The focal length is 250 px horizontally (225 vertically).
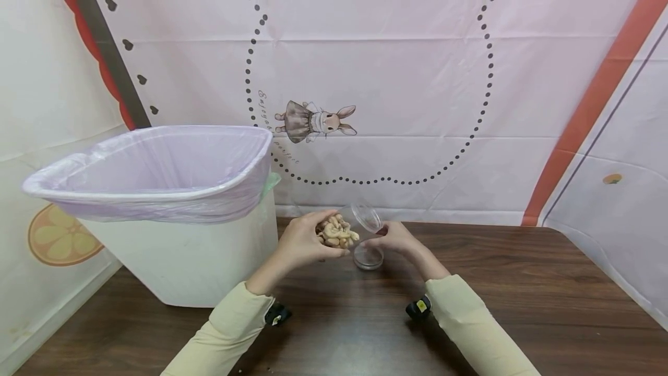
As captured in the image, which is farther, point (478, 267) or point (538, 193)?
point (538, 193)

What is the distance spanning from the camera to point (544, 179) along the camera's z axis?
0.568 metres

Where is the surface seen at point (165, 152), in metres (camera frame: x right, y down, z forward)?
(-0.307, -0.068, 0.436)

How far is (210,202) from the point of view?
270 mm

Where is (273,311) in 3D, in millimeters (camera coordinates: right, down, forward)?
(-84, 177, 317)

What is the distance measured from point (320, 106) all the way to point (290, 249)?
1.093ft

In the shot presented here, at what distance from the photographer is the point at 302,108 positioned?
51.3 centimetres

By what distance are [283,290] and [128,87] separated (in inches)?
21.14

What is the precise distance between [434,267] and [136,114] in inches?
26.16

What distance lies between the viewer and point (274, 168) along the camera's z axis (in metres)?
0.575

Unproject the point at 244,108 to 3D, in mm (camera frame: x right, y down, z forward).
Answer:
(-193, -178, 504)

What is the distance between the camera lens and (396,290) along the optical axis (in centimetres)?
47.3

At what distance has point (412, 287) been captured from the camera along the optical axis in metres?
0.478

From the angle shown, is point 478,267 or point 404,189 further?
point 404,189

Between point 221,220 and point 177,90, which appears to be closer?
point 221,220

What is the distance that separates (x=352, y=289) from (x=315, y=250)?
0.599 ft

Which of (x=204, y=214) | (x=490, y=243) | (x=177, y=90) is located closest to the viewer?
(x=204, y=214)

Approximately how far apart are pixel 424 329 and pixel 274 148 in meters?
0.470

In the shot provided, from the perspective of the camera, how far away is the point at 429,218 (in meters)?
0.633

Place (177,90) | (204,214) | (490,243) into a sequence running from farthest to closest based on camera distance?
(490,243), (177,90), (204,214)

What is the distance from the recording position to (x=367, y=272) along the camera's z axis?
502 mm

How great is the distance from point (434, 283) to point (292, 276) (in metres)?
0.269

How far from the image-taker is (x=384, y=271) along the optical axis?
505mm
